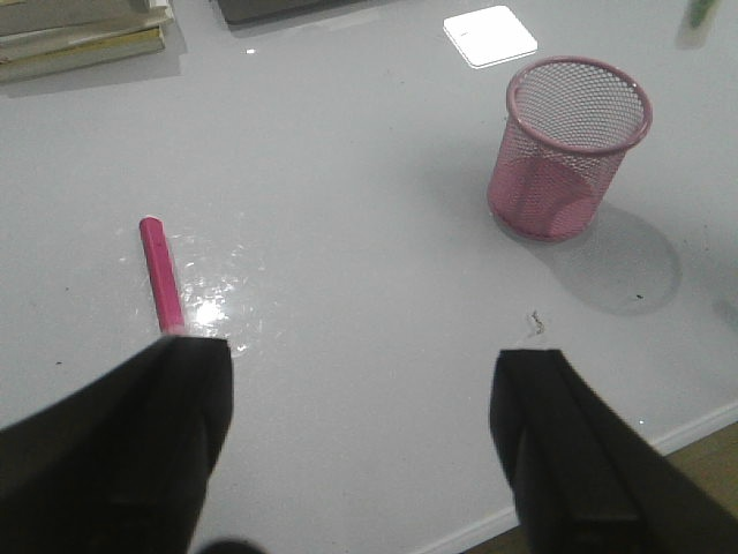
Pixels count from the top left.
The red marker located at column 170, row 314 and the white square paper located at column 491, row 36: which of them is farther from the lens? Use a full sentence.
Looking at the red marker located at column 170, row 314 and the white square paper located at column 491, row 36, the one further back is the white square paper.

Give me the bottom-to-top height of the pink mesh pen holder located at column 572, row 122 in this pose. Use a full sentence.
In this pose, the height of the pink mesh pen holder located at column 572, row 122 is 101 mm.

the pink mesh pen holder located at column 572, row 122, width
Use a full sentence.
The true width of the pink mesh pen holder located at column 572, row 122 is 80 mm.

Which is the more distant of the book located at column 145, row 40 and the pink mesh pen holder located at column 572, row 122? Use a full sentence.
Comparing how far the book located at column 145, row 40 and the pink mesh pen holder located at column 572, row 122 are from the camera, the farther is the book.

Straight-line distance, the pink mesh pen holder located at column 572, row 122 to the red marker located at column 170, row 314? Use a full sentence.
As the crow flies, the pink mesh pen holder located at column 572, row 122 to the red marker located at column 170, row 314 is 307 mm.

